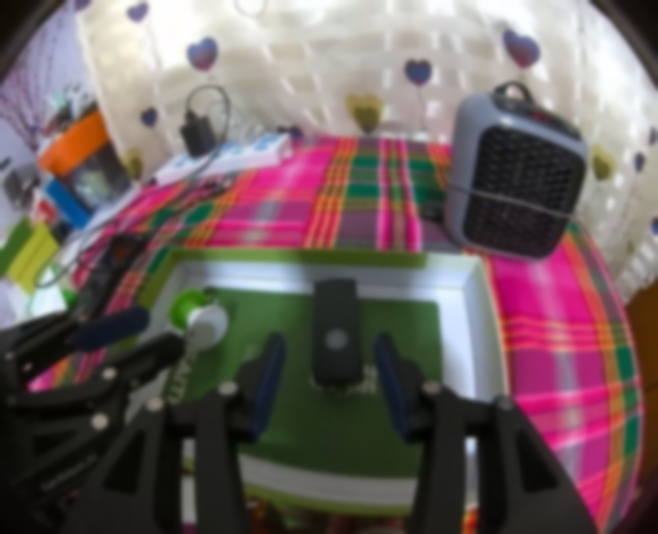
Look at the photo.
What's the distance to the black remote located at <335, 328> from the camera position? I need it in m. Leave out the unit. 0.140
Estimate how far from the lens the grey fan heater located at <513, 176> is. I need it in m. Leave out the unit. 0.126
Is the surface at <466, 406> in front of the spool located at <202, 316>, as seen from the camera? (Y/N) Y
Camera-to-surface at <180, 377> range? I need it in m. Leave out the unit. 0.149
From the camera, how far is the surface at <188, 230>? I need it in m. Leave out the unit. 0.259
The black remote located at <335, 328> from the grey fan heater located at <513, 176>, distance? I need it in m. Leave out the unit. 0.155
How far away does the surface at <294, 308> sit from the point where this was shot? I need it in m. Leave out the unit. 0.177
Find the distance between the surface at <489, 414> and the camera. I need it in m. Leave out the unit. 0.062
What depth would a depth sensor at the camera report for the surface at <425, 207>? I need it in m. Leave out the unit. 0.232
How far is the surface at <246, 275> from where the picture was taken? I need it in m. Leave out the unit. 0.197
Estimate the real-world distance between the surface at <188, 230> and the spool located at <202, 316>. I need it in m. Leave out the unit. 0.158
